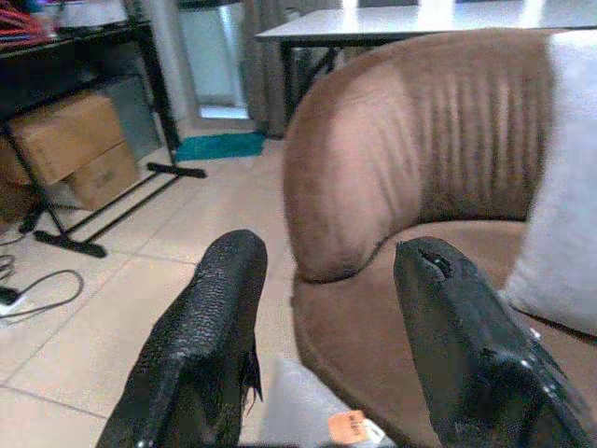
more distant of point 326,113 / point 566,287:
Point 326,113.
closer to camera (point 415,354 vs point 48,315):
Point 415,354.
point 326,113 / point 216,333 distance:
658 mm.
